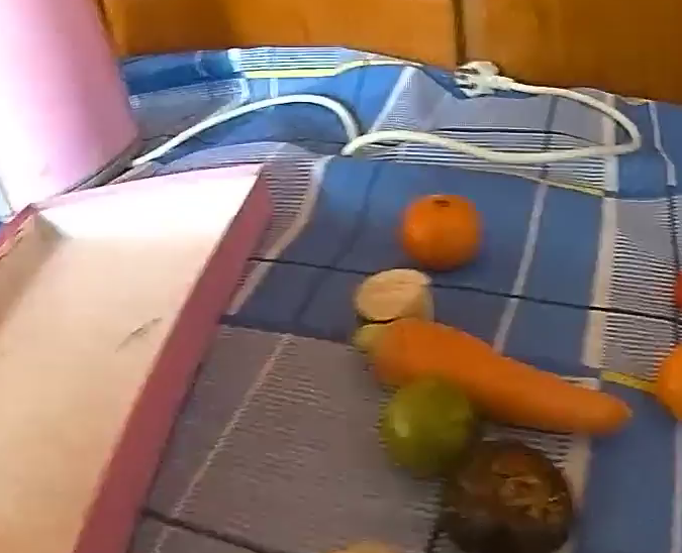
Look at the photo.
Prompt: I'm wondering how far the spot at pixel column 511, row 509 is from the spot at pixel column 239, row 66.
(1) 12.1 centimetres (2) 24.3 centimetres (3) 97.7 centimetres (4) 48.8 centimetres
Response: (4)

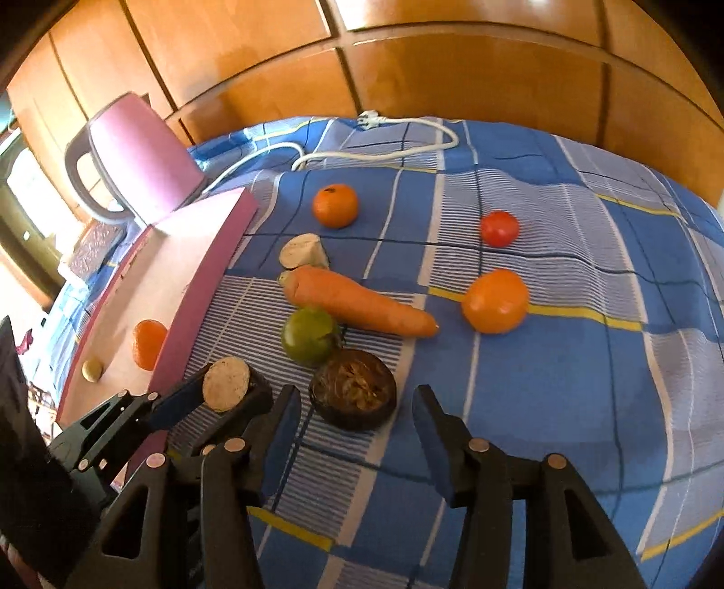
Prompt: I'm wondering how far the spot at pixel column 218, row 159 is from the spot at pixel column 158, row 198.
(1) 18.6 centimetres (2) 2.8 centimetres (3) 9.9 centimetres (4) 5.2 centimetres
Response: (1)

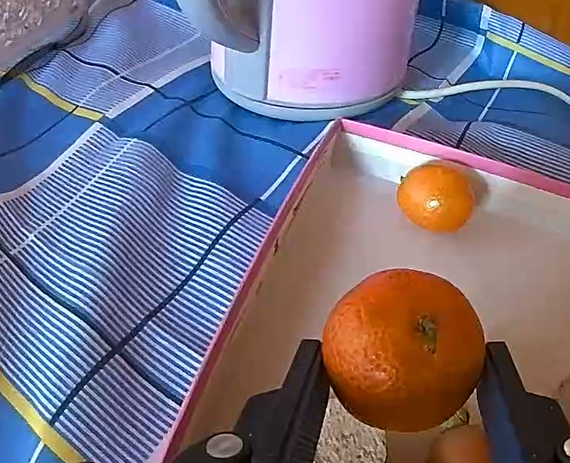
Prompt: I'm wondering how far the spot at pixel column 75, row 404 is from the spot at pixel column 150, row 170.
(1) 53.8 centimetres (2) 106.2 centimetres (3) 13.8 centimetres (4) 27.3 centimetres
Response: (3)

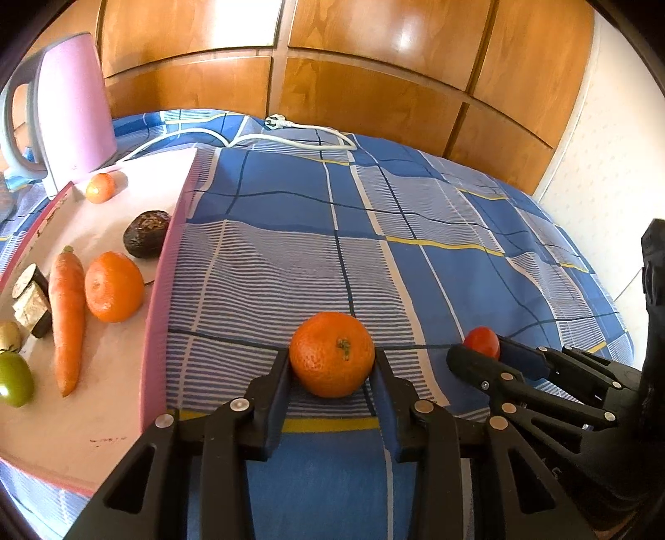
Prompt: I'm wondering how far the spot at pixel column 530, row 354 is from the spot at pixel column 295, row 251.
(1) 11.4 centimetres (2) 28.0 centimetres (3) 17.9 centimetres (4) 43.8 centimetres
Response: (3)

